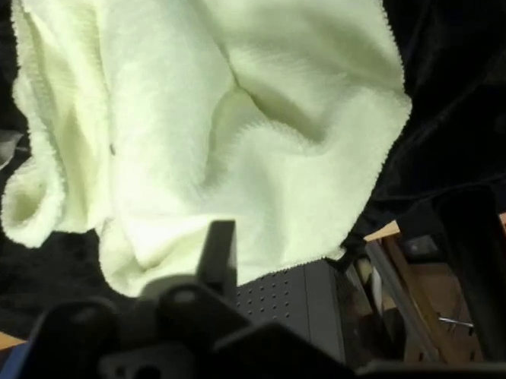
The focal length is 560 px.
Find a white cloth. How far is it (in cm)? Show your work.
Pixel: (214, 102)
Edge pixels: (24, 114), (407, 97)
Size in the image = √((407 - 24)² + (114 - 97)²) = 383 px
True size ≈ 15.0 cm
Depth = focal length · true size / size in the image = 560 · 15.0 / 383 = 21.9 cm
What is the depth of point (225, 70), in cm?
21.8
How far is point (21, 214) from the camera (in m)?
0.220
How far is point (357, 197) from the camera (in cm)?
23.8
